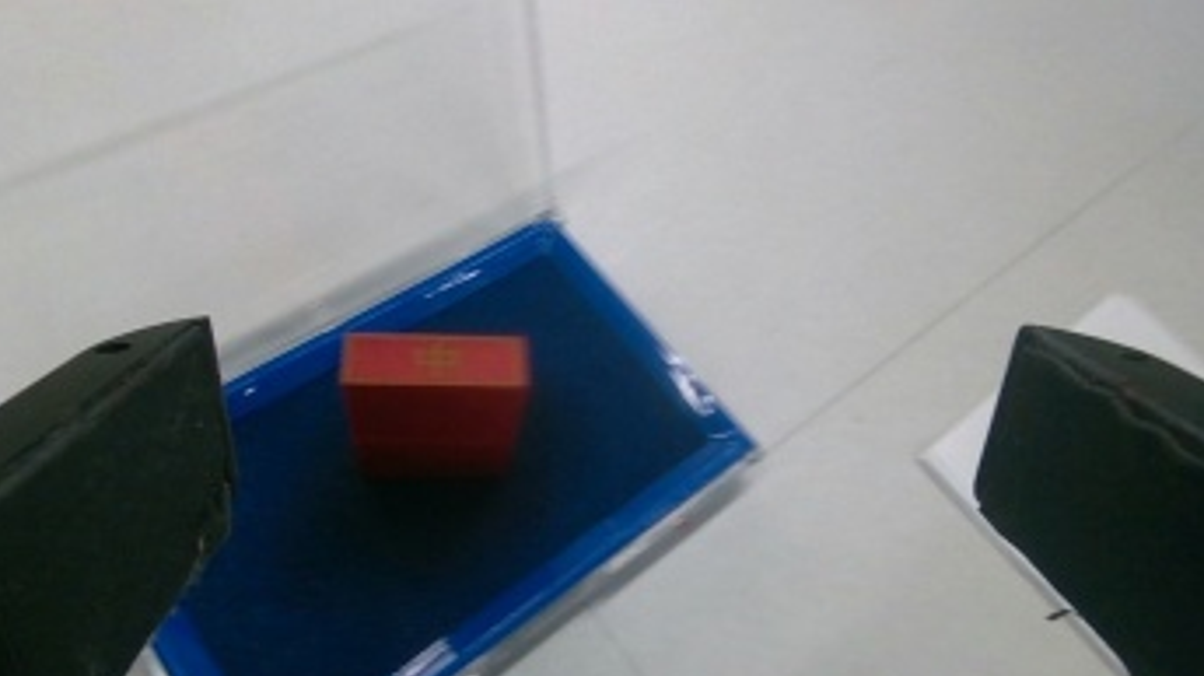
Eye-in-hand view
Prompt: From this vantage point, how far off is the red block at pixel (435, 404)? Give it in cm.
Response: Roughly 14.2 centimeters.

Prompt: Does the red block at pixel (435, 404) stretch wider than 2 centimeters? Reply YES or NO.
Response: YES

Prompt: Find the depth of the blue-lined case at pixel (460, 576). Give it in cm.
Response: It's about 16.2 centimeters away.

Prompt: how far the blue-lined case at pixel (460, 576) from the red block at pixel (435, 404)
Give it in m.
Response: Close to 0.041 meters.

